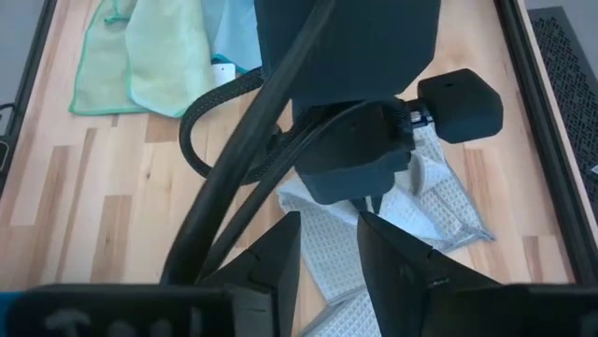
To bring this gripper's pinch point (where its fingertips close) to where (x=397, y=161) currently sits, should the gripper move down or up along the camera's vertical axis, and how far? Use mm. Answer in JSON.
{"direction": "up", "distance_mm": 23}

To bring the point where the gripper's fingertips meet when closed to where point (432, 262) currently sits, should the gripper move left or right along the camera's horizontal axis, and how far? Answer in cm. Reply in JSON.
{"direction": "right", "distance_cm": 1.9}

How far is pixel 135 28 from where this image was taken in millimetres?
454

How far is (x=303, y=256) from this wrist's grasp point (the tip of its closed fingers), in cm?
27.4

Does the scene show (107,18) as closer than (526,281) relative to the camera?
No

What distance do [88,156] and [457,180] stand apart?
50.2 centimetres

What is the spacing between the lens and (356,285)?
356 mm

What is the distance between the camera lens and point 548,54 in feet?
2.517

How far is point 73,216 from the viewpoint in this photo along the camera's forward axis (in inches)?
15.44

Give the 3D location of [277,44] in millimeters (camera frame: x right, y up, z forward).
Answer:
(-7, 40, 96)

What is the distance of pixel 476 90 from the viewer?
18.4 cm

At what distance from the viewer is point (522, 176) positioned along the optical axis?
0.392 metres

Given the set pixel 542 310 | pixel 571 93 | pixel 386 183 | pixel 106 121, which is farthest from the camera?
pixel 571 93

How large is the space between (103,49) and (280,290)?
1.815 feet

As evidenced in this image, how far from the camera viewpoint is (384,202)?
38.5 cm

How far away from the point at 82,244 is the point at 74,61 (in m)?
0.291

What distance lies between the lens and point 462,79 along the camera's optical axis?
0.651 ft

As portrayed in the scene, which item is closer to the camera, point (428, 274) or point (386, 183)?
point (428, 274)

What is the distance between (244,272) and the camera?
0.062 metres

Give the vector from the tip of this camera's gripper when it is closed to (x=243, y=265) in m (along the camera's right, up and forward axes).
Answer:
(-0.023, -0.002, -0.043)

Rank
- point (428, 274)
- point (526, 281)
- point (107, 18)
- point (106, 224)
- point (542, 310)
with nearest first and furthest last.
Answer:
1. point (542, 310)
2. point (428, 274)
3. point (526, 281)
4. point (106, 224)
5. point (107, 18)

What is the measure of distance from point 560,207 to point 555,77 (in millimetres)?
563

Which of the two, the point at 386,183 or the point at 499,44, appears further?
the point at 499,44

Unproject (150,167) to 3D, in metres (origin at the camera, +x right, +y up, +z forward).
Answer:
(-0.204, 0.005, 0.411)

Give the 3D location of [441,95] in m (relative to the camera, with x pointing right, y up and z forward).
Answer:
(0.090, 0.048, 0.191)

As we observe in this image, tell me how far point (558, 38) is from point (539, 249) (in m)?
0.714

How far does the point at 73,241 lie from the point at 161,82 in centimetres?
24.1
